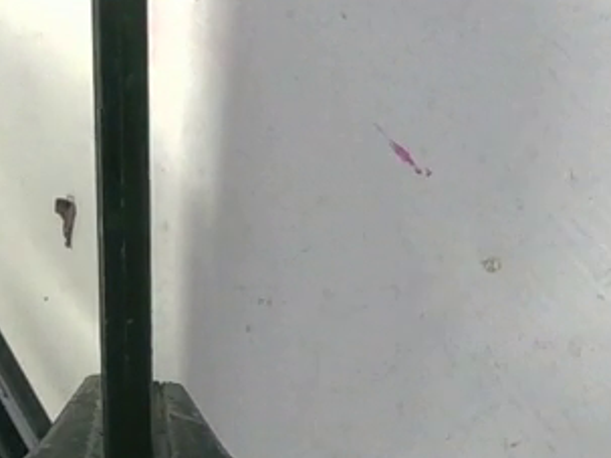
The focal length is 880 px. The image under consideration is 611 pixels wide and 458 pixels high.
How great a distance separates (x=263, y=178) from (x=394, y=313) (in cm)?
6.5

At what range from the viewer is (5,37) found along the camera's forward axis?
37.3 centimetres

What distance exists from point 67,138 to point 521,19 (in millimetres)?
183

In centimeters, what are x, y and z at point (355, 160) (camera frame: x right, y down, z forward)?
(1.5, -2.2, 29.0)

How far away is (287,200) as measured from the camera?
303 mm

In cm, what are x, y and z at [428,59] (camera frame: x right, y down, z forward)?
(3.5, -5.0, 27.7)

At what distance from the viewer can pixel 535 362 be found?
264mm

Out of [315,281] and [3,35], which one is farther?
[3,35]

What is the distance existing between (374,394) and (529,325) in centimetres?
5.5

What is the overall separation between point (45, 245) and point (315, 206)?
0.13 m

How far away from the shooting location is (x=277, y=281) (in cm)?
30.7

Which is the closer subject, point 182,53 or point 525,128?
point 525,128

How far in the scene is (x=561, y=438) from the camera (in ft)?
0.85

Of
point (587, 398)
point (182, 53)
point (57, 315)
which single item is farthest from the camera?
point (57, 315)

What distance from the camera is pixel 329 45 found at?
11.57 inches

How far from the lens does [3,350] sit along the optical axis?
0.39m

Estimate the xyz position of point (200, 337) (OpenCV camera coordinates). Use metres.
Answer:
(-0.040, 0.041, 0.324)

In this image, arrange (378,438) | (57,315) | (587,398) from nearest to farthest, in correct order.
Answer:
(587,398) → (378,438) → (57,315)

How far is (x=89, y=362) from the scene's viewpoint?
0.35 metres

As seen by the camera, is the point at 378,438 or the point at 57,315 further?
the point at 57,315

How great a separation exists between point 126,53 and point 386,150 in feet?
0.67

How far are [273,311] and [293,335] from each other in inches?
0.45

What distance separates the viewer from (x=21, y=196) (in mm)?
373
